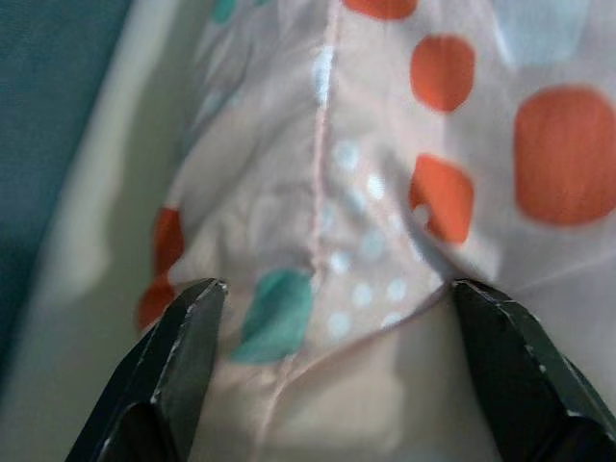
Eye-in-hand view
What's the 3D distance the surface at (320, 404) to the surface at (156, 366)? Tell me briefly. Close to 4.3 cm.
Estimate how far from the lens the surface at (156, 366) is. Tell me briefly. It's 7.2 cm away.
Determine the distance from the surface at (183, 428) to the surface at (299, 323). Tell me briefly. Straight line: 3.3 cm.
is the surface at (183, 428) closer than 11 cm to the camera
Yes or no? Yes.
Depth of the surface at (299, 323) from the viewer? Tell me briefly. The camera is 9.5 cm from the surface at (299, 323).
Less than 20 cm between the lens and the surface at (509, 40)? Yes or no? Yes.
Please tell me the depth of the surface at (342, 236) as seen from the camera. Tell me briefly. Around 9.8 cm.
Let me know whether the surface at (320, 404) is farther from the camera than 20 cm. Yes or no? No.
